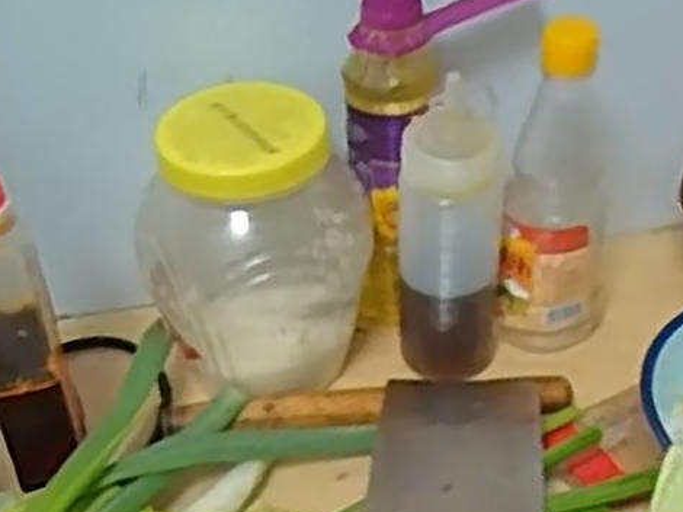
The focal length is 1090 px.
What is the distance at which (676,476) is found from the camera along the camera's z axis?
1.011 ft

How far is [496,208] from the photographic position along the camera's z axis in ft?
1.959

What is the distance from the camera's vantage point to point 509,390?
2.033 feet

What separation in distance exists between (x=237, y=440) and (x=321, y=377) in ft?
0.227

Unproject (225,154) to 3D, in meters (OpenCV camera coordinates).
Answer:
(-0.058, -0.051, 0.549)

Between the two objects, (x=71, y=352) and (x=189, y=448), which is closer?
(x=189, y=448)

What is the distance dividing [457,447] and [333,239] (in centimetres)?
12.9

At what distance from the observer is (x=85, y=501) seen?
1.813 ft

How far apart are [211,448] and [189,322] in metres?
0.072

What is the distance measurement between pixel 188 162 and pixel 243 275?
75 mm

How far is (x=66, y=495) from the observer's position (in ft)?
1.810

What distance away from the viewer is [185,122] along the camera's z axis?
0.579 meters

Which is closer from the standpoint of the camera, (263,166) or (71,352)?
(263,166)

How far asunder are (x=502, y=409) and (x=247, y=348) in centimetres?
14.7

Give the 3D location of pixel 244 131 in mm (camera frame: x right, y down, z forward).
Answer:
(-50, -64, 568)

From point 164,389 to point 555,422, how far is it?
235mm

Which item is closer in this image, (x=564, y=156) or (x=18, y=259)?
(x=18, y=259)

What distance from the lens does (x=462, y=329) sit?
25.10 inches

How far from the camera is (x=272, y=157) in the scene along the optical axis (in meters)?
0.545

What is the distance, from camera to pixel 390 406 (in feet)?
2.012

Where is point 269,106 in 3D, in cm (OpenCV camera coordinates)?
(-3.9, -8.0, 58.9)
